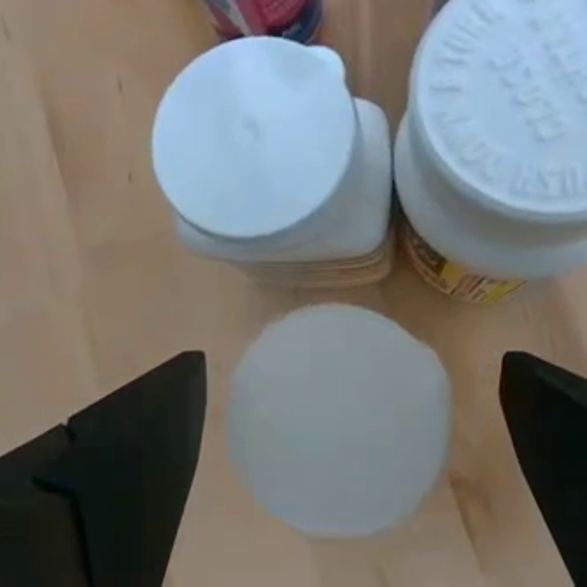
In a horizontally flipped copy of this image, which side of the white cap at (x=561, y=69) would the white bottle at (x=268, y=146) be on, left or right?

Right.

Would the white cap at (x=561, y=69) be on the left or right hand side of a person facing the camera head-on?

Left.

